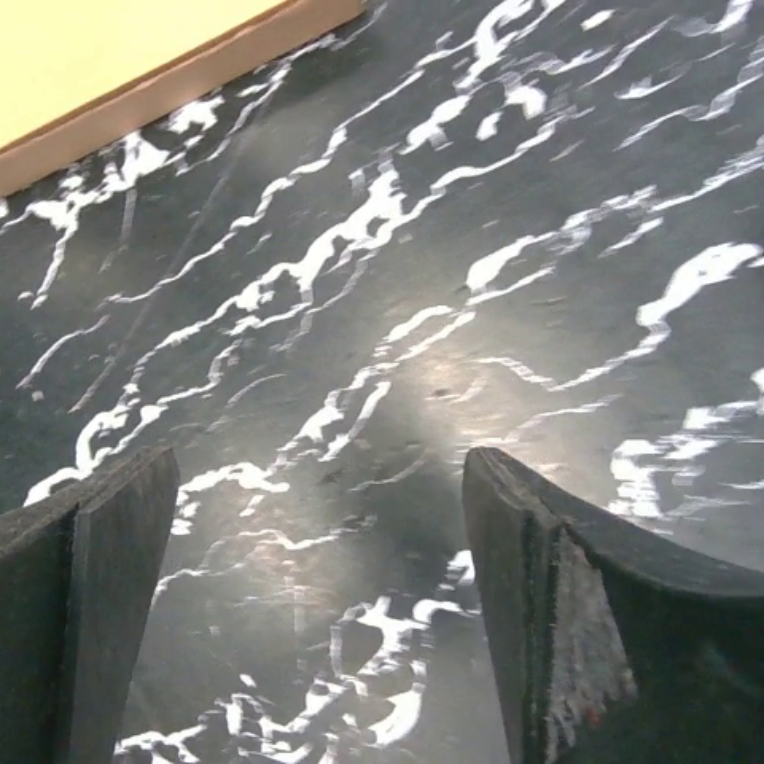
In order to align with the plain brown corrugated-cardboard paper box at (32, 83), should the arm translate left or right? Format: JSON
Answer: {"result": "left"}
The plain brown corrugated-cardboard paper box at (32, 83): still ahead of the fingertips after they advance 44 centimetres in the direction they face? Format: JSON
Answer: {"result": false}
